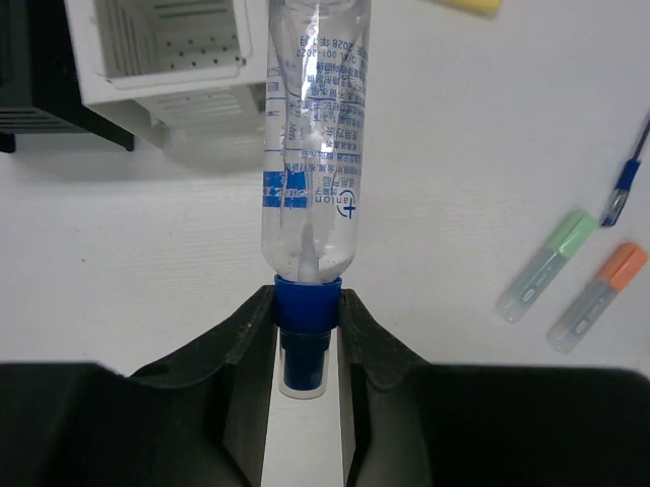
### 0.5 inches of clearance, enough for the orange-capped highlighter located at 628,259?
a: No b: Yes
a

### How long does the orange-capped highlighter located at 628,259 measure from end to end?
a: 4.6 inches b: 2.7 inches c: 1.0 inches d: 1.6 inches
a

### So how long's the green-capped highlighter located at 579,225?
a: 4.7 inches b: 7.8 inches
a

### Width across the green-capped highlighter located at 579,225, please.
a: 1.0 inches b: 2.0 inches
a

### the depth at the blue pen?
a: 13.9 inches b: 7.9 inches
a

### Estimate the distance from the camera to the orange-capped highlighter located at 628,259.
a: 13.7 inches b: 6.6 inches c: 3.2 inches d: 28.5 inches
a

